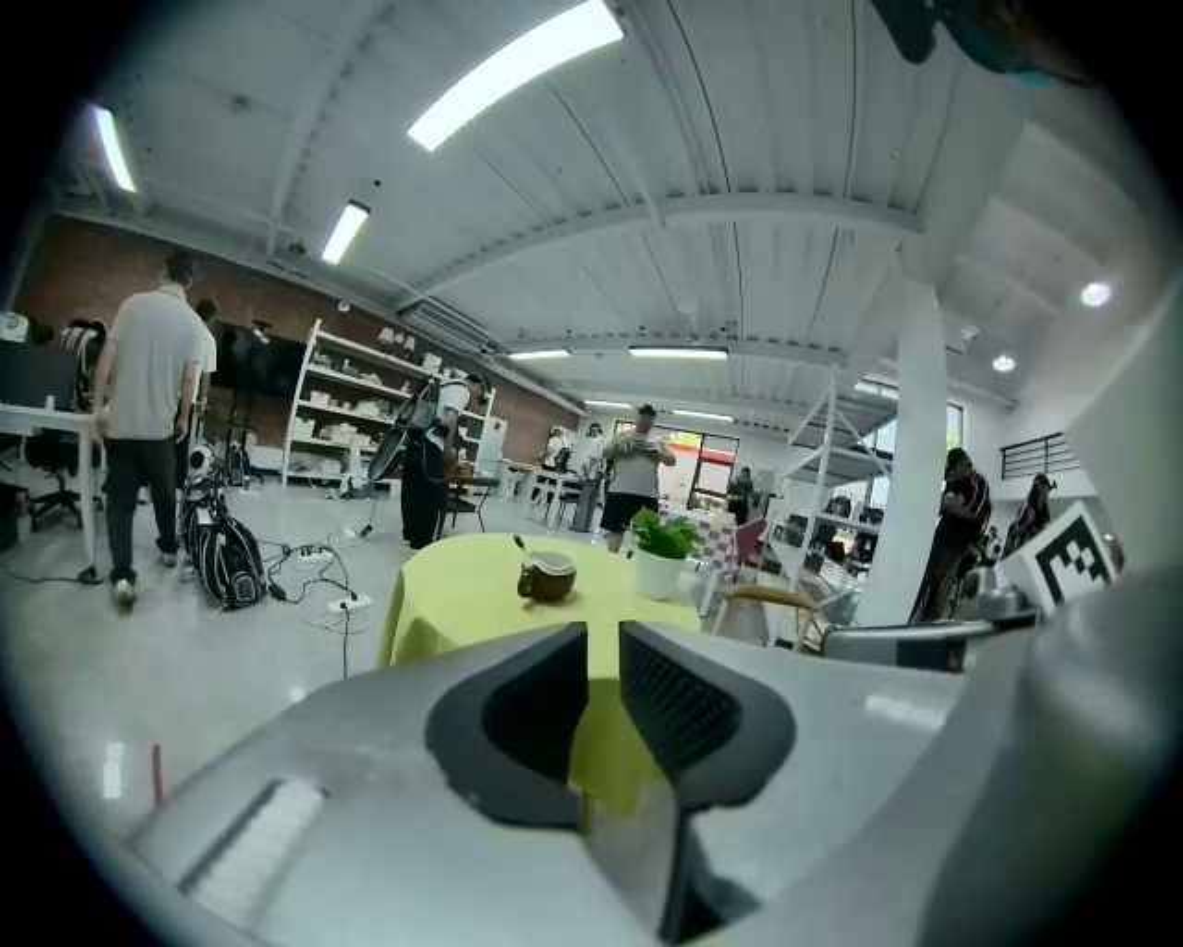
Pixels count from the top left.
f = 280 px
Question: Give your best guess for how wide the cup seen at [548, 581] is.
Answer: In reality, the cup seen at [548, 581] is 8.8cm wide.

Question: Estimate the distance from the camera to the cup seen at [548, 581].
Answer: Along the camera's viewing axis, the cup seen at [548, 581] is 43.1cm out.

